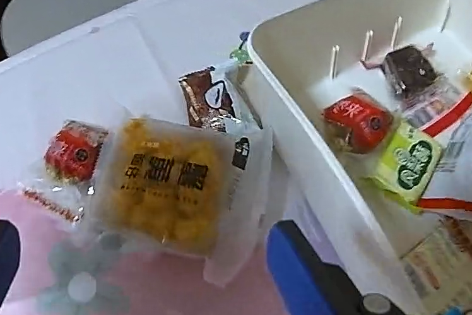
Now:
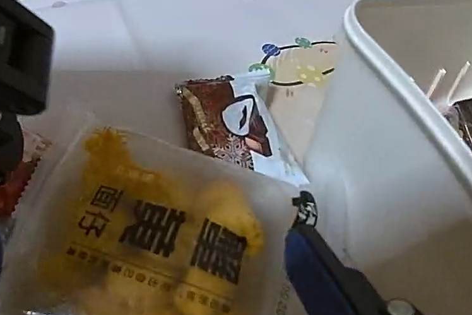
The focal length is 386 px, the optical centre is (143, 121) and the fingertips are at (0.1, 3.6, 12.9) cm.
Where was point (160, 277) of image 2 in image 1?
[166, 193]
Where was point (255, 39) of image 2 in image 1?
[236, 29]
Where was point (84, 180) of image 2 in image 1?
[125, 151]
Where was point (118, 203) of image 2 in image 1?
[143, 160]
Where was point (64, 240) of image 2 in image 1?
[119, 183]
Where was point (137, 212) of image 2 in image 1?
[151, 163]
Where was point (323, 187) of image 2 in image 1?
[264, 132]
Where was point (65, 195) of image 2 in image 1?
[117, 161]
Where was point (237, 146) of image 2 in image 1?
[214, 115]
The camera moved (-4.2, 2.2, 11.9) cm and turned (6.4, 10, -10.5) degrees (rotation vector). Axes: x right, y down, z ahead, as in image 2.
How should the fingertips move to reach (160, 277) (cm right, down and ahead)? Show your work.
In image 1: (166, 193)
Lens distortion: small
Without the rotation = (166, 193) rotated by (-6.4, -10, 10.5) degrees = (80, 236)
Shift in x = 80 − 160 = -80 px
Pixels from centre = 80 − 143 = -63 px
Depth = (focal length × move right − pixels from centre × move ahead) ÷ shift = (386 × (-4.2) − (-63) × 11.9) ÷ (-80) = (-1621.2 − (-749.7)) ÷ (-80) = -871.5 ÷ (-80) = 10.9 cm
Right of the camera ≈ 0.5 cm
Down from the camera ≈ 4.7 cm
From the fingertips = (right, down, depth) − fingertips = (0.5, 4.7, 10.9) − (0.1, 3.6, 12.9) = (0.4, 1.1, -2.0) cm
Is that point where the fingertips would close? yes
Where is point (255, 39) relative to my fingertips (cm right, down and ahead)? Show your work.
In image 1: (236, 29)
Lens distortion: small
Without the rotation = (236, 29) rotated by (-6.4, -10, 10.5) degrees = (177, 87)
Shift in x = 177 − 255 = -78 px
Pixels from centre = 177 − 143 = 34 px
Depth = (focal length × move right − pixels from centre × move ahead) ÷ shift = (386 × (-4.2) − 34 × 11.9) ÷ (-78) = (-1621.2 − 404.6) ÷ (-78) = -2025.8 ÷ (-78) = 26.0 cm
Right of the camera ≈ 7.9 cm
Down from the camera ≈ -5.7 cm
From the fingertips = (right, down, depth) − fingertips = (7.9, -5.7, 26.0) − (0.1, 3.6, 12.9) = (7.8, -9.3, 13.1) cm
Is that point where the fingertips would close? no
